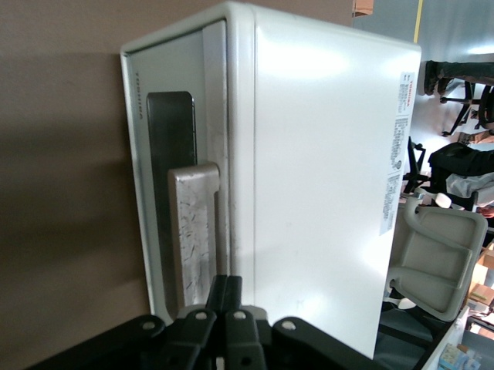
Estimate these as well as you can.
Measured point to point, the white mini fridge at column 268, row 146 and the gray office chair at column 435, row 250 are 133.0 centimeters apart.
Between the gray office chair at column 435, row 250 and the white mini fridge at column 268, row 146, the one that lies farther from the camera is the gray office chair.
